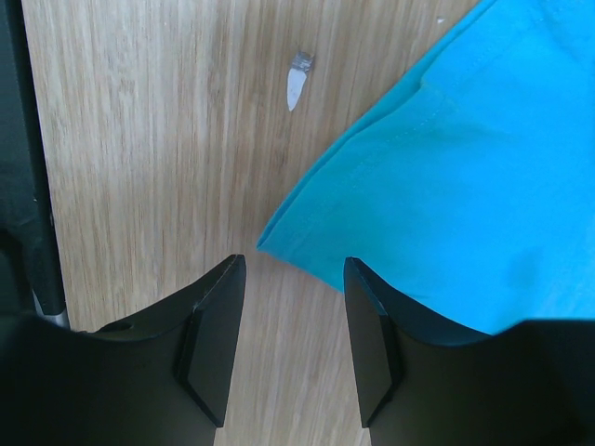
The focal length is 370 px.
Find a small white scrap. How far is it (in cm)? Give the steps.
Location: (302, 60)
Edges: (287, 101), (305, 53)
Span in pixels = √((305 - 287)² + (101 - 53)²) = 51 px
Real span ≈ 1.9 cm
Distance = focal length · real span / span in pixels = 370 · 1.9 / 51 = 13.8 cm
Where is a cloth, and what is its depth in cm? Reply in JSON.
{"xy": [459, 188], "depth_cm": 17.2}
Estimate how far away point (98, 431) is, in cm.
5.0
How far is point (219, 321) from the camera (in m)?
0.105
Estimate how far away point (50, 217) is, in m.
0.151
